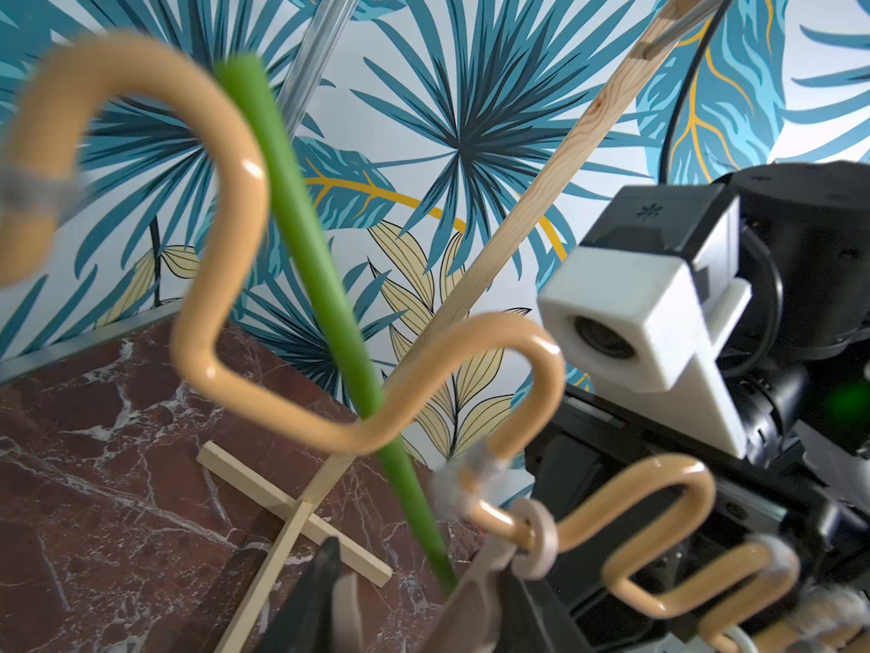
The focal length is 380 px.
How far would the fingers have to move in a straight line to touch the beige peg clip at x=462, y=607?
1.6 centimeters
